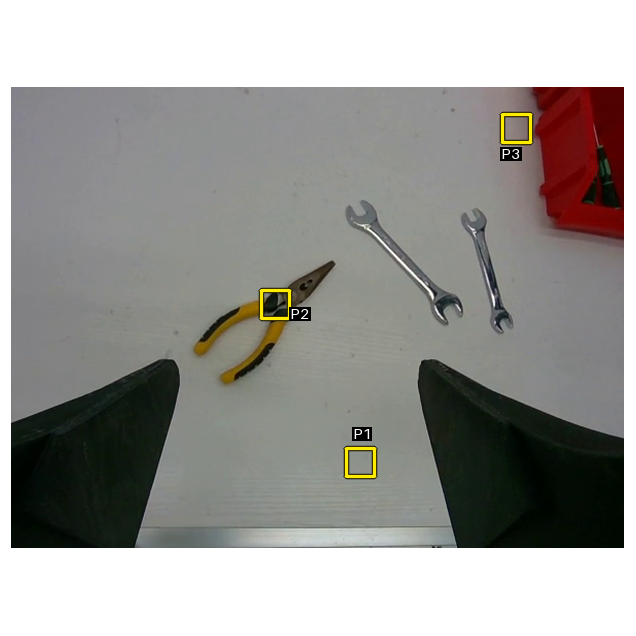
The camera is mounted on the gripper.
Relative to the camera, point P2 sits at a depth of 391 mm.
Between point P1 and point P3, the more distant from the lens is point P3.
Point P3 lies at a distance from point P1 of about 471 mm.
